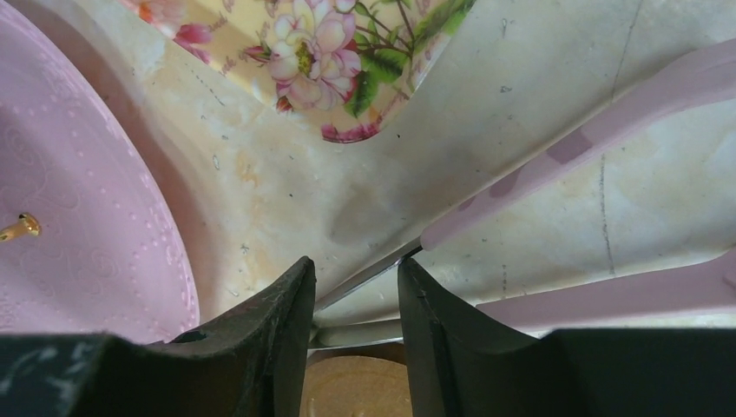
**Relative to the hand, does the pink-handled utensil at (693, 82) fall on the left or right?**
Right.

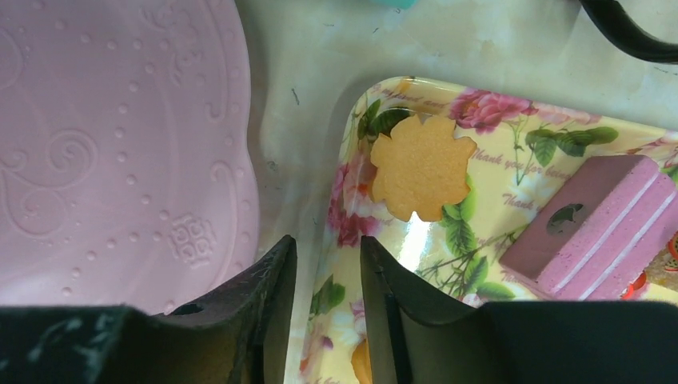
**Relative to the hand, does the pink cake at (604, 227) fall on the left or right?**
Right.

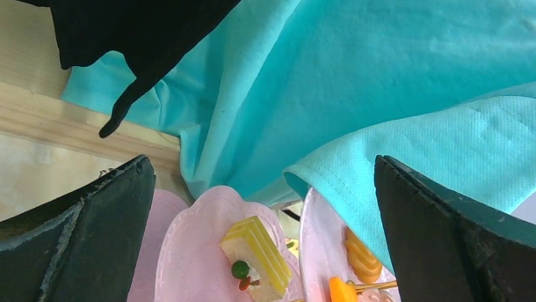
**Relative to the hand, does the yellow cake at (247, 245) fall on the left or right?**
Left.

